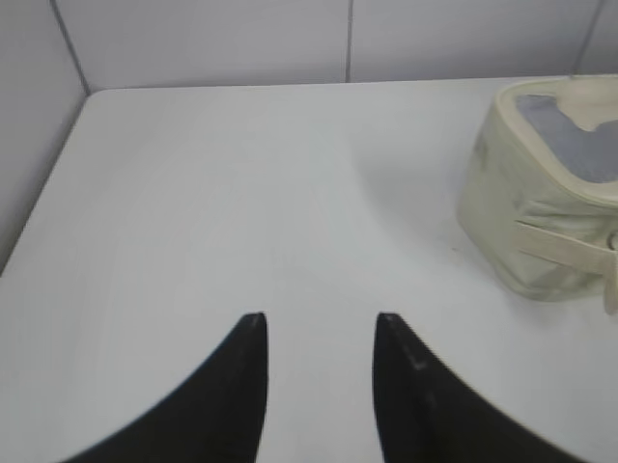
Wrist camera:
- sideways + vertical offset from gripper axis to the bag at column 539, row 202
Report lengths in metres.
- Right: 0.174 m, down: 0.047 m.
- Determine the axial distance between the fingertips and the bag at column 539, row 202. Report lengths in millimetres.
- 253 mm.
